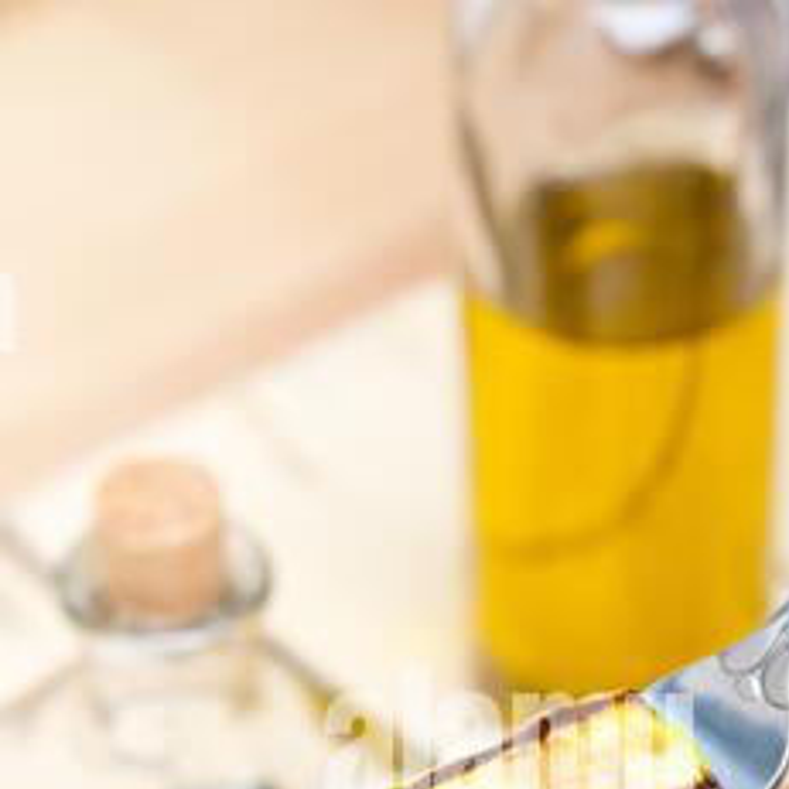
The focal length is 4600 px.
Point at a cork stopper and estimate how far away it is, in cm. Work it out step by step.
Pixel: (158, 541)
Endpoints: (145, 459), (175, 623)
Size in the image = √((175 - 145)² + (623 - 459)²) = 167 px
Actual size ≈ 3.0 cm
Distance = focal length · actual size / size in the image = 4600 · 3.0 / 167 = 82.6 cm
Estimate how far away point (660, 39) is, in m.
0.961
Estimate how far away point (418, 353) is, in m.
1.122
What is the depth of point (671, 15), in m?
0.957
